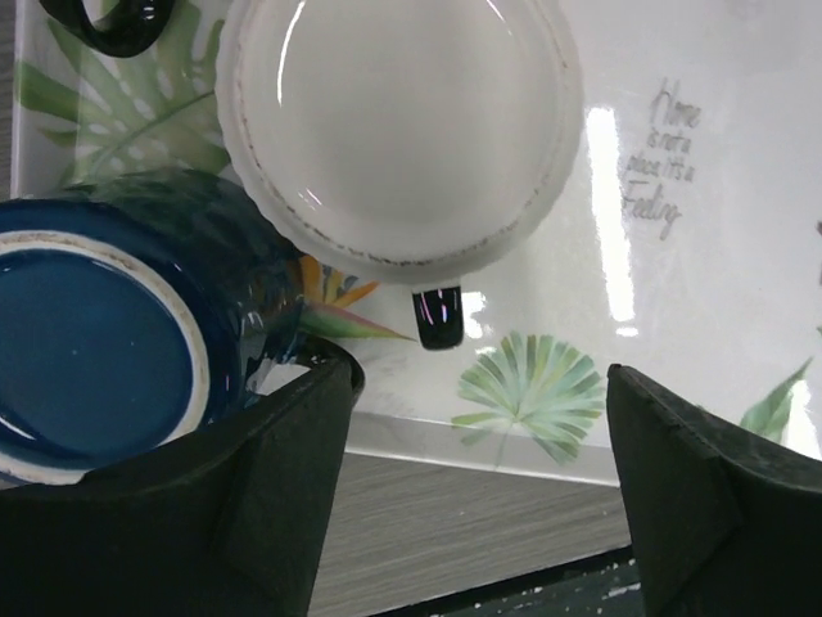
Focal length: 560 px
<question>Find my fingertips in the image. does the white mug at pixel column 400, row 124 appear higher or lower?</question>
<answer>The white mug at pixel column 400, row 124 is higher in the image.</answer>
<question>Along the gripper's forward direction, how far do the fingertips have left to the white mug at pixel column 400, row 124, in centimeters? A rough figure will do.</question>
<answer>I'd say 3 cm.</answer>
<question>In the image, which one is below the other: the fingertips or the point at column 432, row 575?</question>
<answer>The point at column 432, row 575 appears below the fingertips in the image.</answer>
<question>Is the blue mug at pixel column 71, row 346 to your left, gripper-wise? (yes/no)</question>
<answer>yes</answer>
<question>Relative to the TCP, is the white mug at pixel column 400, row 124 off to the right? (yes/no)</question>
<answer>no</answer>
